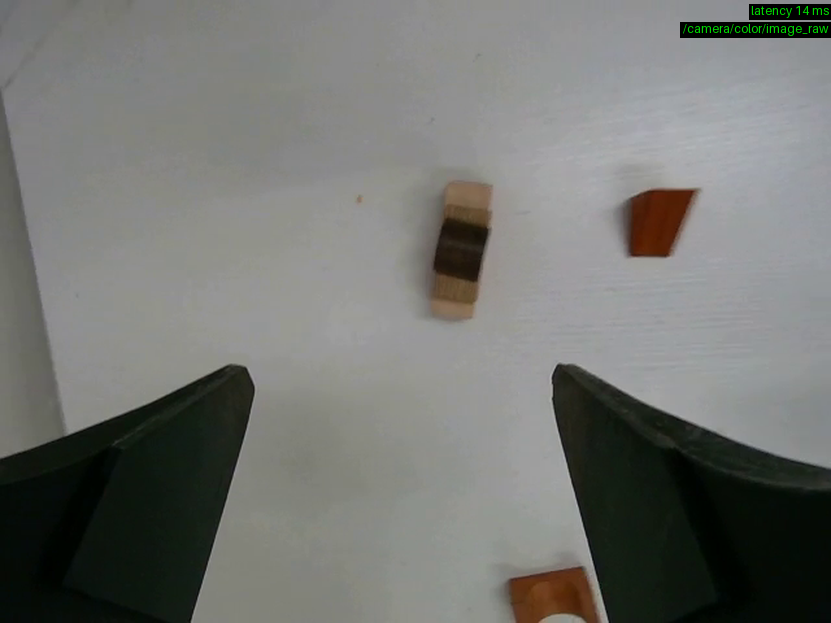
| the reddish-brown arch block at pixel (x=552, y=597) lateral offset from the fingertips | 0.107 meters right |
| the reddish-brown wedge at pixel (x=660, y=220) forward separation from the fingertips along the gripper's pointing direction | 0.187 meters |
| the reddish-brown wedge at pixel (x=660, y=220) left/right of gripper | right |
